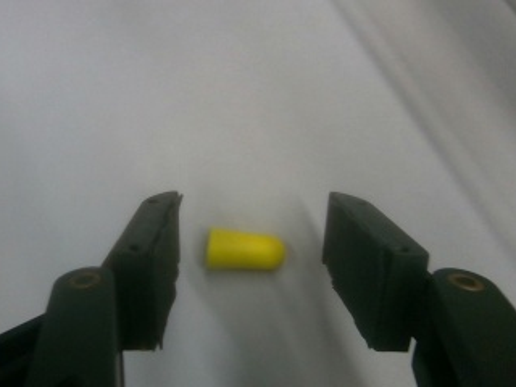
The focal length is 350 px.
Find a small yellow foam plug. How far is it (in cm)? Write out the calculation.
Pixel: (244, 247)
Opposite edges: (205, 248), (286, 251)
Span in pixels = √((286 − 205)² + (251 − 248)²) = 81 px
Real span ≈ 2.6 cm
Distance from the camera = focal length × real span ÷ span in pixels = 350 × 2.6 ÷ 81 = 11.2 cm
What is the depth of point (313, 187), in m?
0.122
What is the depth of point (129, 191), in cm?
12.4
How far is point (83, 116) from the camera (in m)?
0.131
